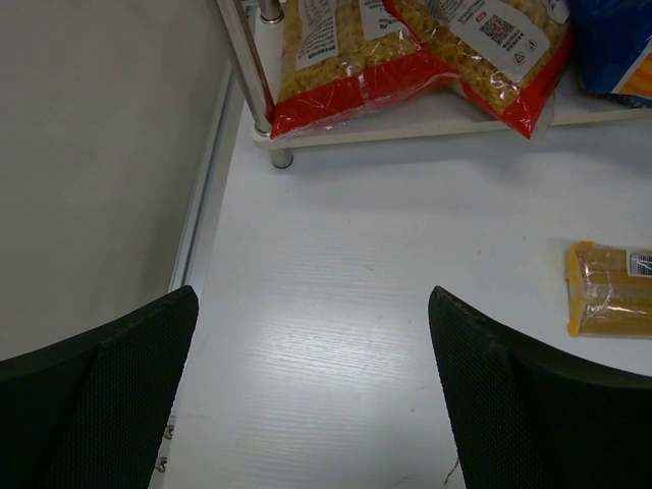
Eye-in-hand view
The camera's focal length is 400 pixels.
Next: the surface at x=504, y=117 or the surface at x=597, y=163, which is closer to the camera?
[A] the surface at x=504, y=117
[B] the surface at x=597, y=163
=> [A] the surface at x=504, y=117
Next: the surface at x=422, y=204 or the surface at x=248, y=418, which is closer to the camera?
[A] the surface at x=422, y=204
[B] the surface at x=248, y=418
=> [B] the surface at x=248, y=418
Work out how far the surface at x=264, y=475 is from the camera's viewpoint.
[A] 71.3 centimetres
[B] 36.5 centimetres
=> [B] 36.5 centimetres
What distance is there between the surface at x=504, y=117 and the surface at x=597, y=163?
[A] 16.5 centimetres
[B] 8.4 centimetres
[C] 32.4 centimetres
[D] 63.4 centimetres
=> [A] 16.5 centimetres
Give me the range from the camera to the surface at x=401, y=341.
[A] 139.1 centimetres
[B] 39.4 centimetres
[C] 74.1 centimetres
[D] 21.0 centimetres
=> [B] 39.4 centimetres
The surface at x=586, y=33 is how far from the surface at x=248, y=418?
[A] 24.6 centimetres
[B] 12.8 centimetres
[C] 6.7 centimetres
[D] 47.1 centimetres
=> [D] 47.1 centimetres
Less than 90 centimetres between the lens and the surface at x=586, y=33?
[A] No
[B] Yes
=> [B] Yes
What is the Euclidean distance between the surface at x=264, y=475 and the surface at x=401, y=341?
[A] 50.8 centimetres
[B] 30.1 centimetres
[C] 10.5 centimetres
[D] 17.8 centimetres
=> [D] 17.8 centimetres
